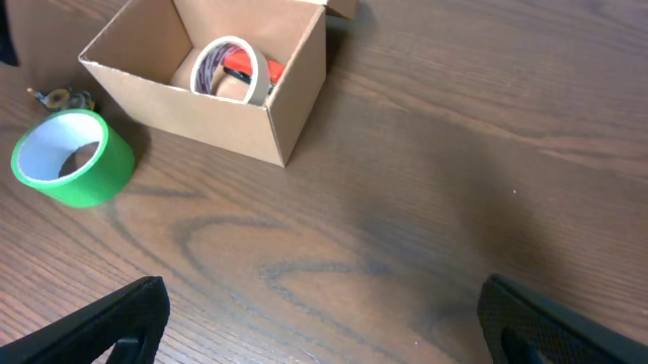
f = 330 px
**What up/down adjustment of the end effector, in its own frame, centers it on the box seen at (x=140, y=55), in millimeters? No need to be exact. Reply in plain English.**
You'd move 48 mm up.

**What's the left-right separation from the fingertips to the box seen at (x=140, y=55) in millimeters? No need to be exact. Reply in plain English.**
199 mm to the left, approximately.

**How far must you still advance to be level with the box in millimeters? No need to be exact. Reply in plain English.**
Something like 306 mm.

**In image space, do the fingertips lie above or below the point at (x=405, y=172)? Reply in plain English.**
The fingertips appear below the point at (x=405, y=172) in the shot.

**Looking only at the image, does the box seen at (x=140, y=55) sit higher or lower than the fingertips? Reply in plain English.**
The box seen at (x=140, y=55) is higher in the image.

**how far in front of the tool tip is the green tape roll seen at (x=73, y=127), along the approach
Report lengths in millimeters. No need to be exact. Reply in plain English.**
261 mm forward.

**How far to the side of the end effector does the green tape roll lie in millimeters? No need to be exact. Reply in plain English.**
My estimate is 262 mm to the left.

